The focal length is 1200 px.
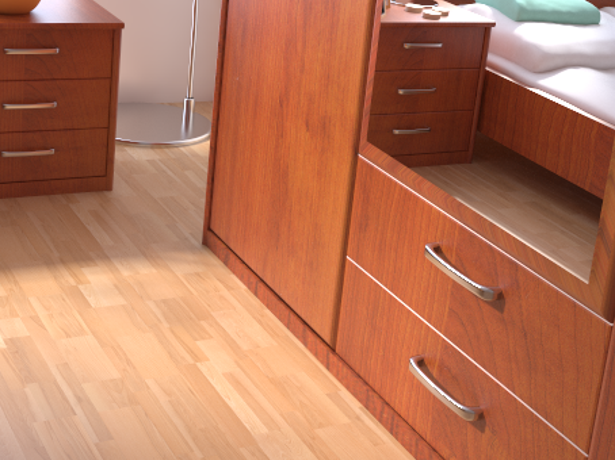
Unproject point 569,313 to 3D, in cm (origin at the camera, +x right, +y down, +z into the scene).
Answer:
(35, 11, 162)

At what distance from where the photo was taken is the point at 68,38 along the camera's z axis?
2.81m

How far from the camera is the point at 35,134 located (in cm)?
287

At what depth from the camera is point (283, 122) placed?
234 centimetres

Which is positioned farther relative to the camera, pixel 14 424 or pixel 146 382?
pixel 146 382

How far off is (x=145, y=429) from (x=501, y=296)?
2.12 feet

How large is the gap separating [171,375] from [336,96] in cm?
58

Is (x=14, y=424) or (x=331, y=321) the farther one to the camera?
(x=331, y=321)

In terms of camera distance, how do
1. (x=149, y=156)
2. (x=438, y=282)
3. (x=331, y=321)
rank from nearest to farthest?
(x=438, y=282) → (x=331, y=321) → (x=149, y=156)

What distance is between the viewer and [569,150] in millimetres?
1565

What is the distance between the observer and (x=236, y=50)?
2.51 meters

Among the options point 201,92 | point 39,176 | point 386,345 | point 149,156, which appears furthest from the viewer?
point 201,92

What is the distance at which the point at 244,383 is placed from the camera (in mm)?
2185

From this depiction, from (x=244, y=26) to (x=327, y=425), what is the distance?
858mm

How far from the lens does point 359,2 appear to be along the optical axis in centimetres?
203

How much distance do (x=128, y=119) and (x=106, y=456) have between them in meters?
1.72

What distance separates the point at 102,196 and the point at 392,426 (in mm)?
1179

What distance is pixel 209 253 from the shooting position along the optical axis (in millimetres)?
2704

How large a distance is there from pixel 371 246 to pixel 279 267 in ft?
1.20

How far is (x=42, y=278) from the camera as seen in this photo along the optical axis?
2511 mm

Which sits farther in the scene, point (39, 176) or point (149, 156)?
point (149, 156)

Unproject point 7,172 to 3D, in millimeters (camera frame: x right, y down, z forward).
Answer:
(-701, -138, 2873)

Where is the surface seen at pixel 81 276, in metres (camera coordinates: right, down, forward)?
(-0.46, 0.09, 2.53)
